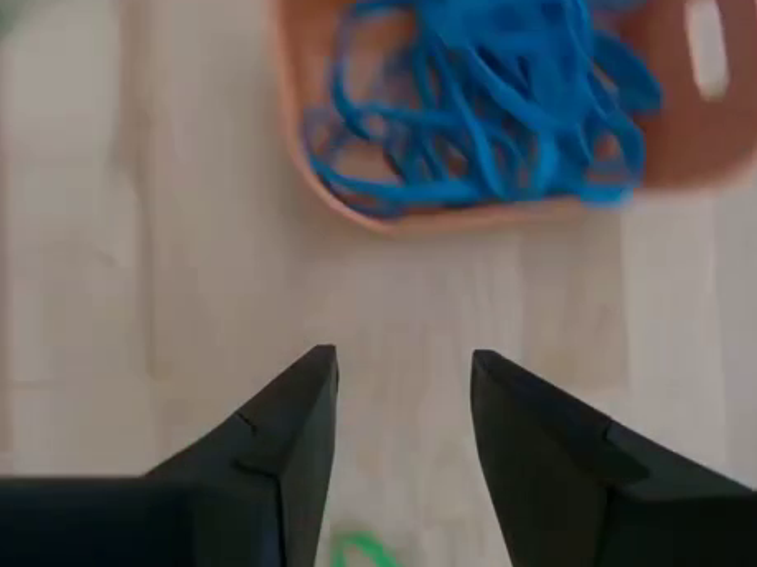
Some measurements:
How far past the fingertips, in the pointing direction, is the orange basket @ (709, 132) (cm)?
Close to 9.4 centimeters.

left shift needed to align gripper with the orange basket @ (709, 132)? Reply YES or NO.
NO

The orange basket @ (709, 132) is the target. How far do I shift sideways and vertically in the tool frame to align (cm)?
Move 11.1 centimeters to the right and 3.8 centimeters up.

